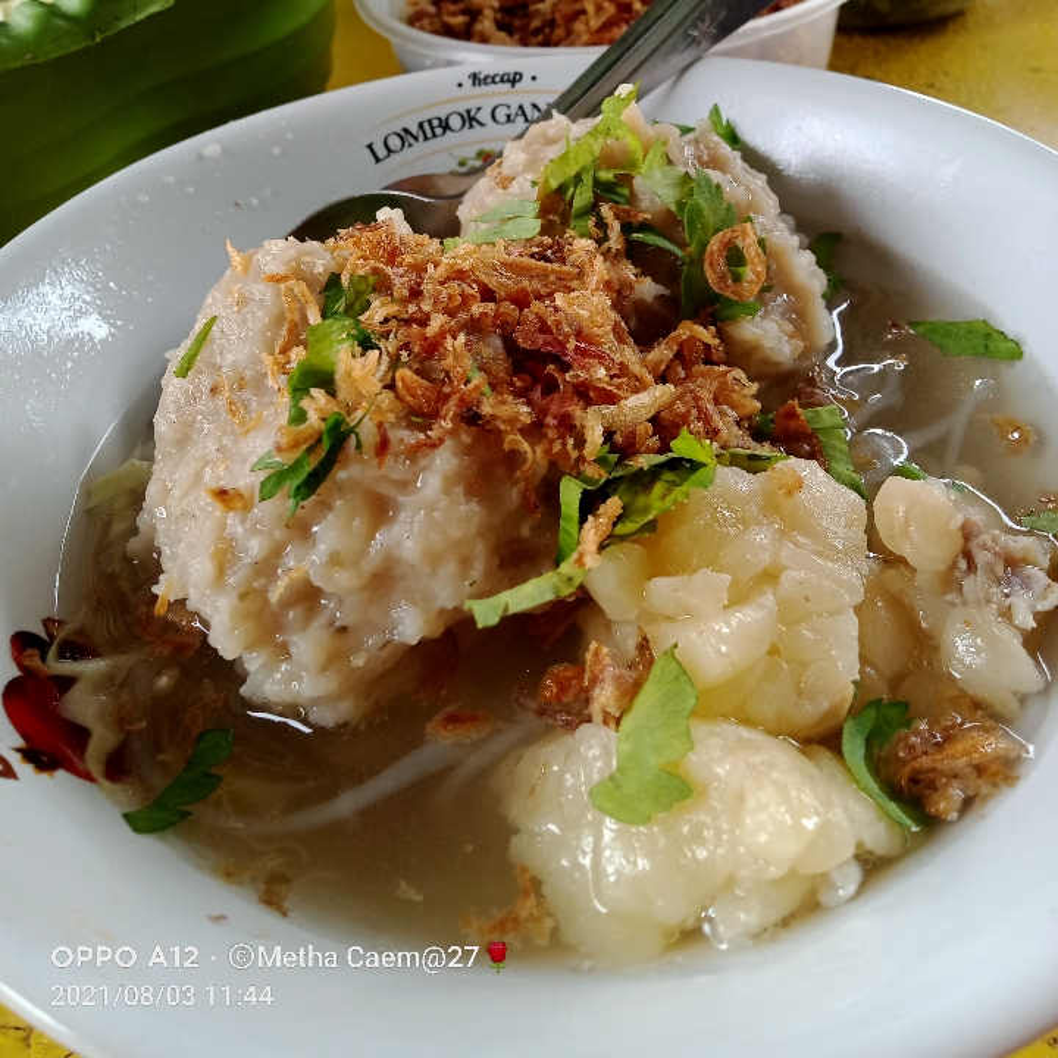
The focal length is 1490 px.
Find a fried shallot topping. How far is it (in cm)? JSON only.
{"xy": [526, 353], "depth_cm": 24.2}
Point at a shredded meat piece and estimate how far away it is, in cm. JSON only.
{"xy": [951, 763], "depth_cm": 21.9}
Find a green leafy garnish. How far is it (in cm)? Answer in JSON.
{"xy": [651, 747], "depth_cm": 21.0}
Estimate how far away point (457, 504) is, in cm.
22.5
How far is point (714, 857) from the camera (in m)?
0.207
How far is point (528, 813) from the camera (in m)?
0.226
